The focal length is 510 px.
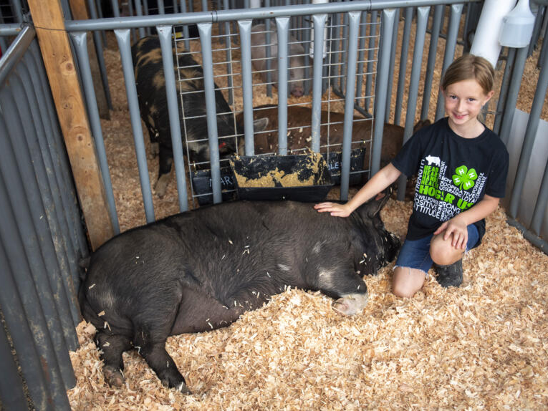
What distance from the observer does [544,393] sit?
2.33 metres

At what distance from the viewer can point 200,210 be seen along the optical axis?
9.45 feet

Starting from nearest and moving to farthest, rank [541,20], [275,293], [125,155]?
[275,293]
[125,155]
[541,20]

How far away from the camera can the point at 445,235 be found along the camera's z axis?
104 inches

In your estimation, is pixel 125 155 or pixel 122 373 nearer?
pixel 122 373

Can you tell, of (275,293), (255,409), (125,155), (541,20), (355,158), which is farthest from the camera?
(541,20)

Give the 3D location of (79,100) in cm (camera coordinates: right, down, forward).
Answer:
(-102, -55, 266)

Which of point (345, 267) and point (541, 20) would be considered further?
point (541, 20)

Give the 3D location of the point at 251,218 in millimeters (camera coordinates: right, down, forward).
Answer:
(-126, 75, 2867)

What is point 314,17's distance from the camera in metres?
2.98

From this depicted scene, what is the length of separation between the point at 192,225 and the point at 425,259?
54.6 inches

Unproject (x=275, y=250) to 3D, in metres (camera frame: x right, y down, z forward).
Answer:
(0.01, 0.25, 2.83)

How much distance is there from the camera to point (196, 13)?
2.83 meters

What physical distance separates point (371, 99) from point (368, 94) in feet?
1.45

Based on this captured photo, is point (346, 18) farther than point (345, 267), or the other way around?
point (346, 18)

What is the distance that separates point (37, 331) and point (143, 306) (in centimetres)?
68

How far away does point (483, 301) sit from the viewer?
292 cm

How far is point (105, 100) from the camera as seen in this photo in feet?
17.3

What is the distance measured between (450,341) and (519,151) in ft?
5.12

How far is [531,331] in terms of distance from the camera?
2.69 m

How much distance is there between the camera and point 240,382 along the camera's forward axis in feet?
8.00

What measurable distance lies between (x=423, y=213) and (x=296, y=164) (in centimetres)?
87

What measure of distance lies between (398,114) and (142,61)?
2.44 metres
